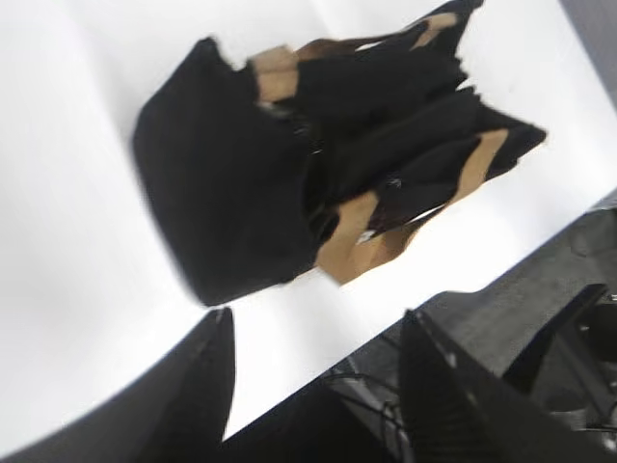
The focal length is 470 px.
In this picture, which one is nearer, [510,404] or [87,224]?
[510,404]

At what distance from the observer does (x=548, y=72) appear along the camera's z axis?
61.5 cm

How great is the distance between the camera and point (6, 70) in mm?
326

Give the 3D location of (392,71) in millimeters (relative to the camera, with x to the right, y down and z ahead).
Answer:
(60, -102, 336)

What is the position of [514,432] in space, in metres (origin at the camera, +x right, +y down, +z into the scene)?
(0.031, 0.033, 0.072)

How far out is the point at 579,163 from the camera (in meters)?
0.600

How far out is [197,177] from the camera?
32.7 cm

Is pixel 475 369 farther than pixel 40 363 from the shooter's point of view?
No

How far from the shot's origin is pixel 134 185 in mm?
350

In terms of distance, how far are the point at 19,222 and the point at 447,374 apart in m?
0.309

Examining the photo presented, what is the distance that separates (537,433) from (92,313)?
1.012 ft

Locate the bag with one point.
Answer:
[289,183]

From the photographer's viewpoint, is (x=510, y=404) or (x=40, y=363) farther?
(x=40, y=363)

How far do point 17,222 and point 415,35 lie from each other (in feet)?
0.981

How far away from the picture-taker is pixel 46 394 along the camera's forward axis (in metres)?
0.303

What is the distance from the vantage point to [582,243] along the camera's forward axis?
162.1 cm

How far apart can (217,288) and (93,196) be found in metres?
0.108

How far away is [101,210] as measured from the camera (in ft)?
1.099
